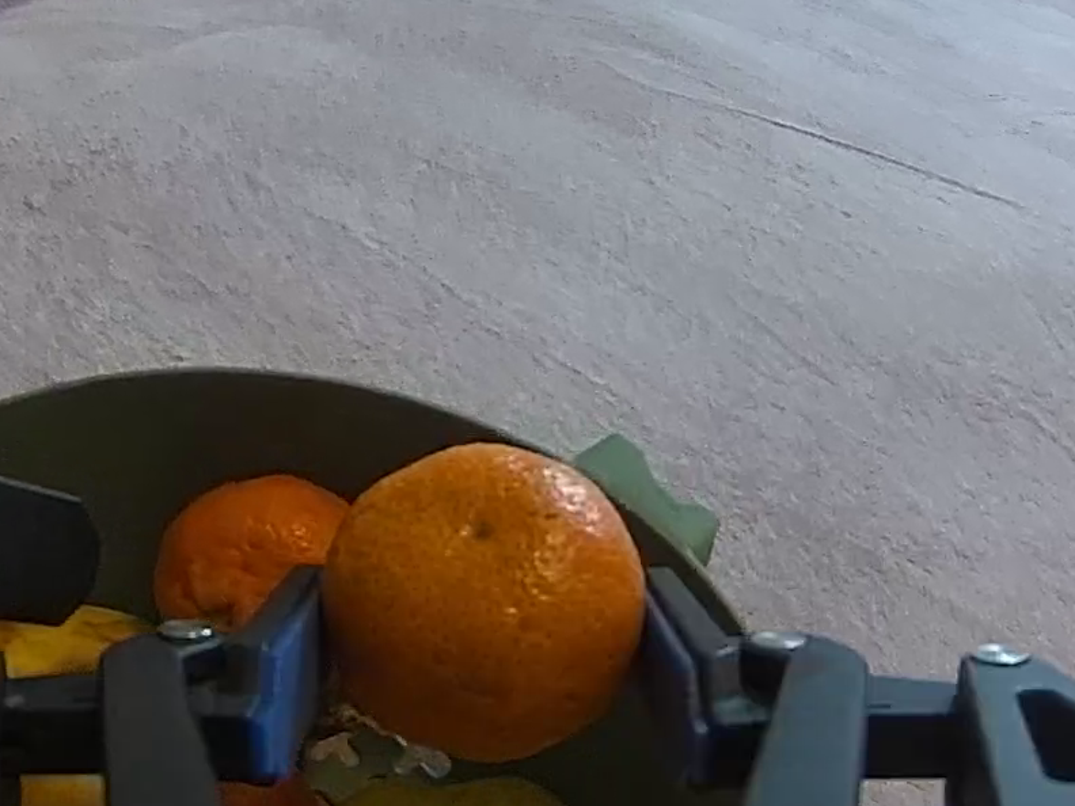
[request] Does a 0.07m opening suffice to grasp the orange at (481,571) across its width?
[reply] yes
[request] How far is the green bowl at (133,443) from me, looking through this camera?
[reply] approximately 0.192m
[request] How much distance separates the camera from the orange at (481,571)?
[reply] approximately 0.114m
